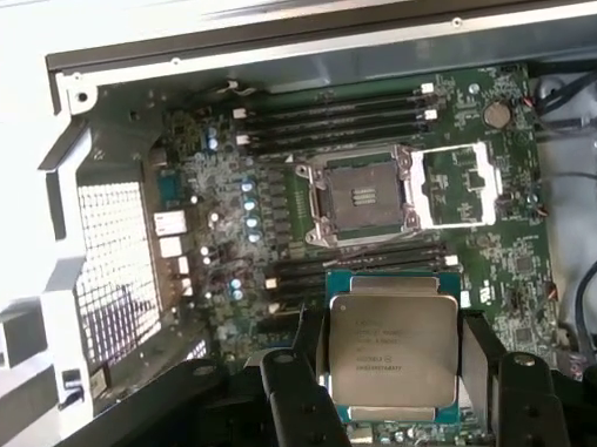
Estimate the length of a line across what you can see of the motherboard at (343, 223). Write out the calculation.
Physical size ≈ 28.4 cm
Opposite edges: (191, 232), (547, 212)
Apparent size = √((547 - 191)² + (232 - 212)²) = 357 px
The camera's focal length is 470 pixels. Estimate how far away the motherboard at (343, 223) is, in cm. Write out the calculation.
Depth = focal length × physical size / apparent size = 470 × 28.4 / 357 = 37.4 cm
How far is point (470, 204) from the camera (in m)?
0.38
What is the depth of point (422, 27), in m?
0.23
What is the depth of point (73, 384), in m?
0.23
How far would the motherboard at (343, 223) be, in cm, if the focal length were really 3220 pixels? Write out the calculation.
Depth = focal length × physical size / apparent size = 3220 × 28.4 / 357 = 256.2 cm
